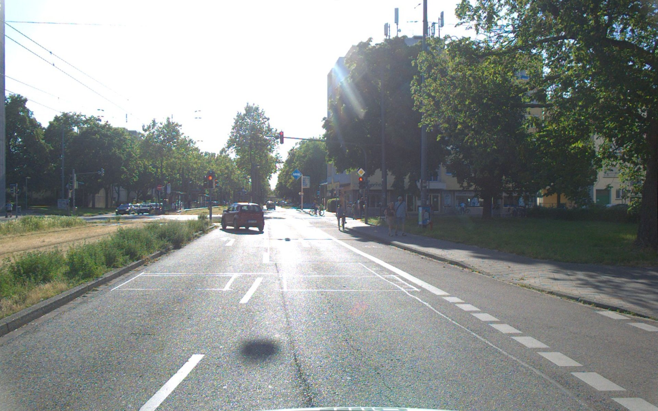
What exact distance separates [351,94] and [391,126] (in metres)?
5.98

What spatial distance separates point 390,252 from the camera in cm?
1774

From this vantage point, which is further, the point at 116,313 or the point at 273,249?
the point at 273,249

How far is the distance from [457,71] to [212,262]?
30.6 feet

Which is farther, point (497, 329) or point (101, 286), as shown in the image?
point (101, 286)

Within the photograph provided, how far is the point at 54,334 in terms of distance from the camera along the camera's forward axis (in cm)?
620

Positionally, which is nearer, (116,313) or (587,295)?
(116,313)

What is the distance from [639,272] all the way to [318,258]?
7.83 meters

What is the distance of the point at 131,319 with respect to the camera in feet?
22.8

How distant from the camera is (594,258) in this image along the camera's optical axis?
1344 cm

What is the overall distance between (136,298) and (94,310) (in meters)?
1.17

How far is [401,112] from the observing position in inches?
1518

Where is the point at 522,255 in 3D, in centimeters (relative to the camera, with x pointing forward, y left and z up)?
(1492, -508, -138)

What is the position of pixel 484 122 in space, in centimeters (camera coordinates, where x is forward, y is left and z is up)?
(1944, -527, 266)

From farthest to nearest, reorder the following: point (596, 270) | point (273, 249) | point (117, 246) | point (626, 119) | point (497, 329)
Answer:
point (273, 249) > point (626, 119) > point (117, 246) > point (596, 270) > point (497, 329)

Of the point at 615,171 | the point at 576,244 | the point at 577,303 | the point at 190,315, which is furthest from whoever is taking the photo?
the point at 615,171

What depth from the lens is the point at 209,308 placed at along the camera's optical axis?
7789 millimetres

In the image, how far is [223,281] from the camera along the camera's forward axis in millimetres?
10503

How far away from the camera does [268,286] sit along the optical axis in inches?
390

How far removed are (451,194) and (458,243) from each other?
178 feet

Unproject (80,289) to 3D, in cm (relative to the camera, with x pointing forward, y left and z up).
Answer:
(900, 413, -135)

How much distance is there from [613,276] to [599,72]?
4.46 m

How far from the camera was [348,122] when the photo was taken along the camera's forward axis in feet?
135
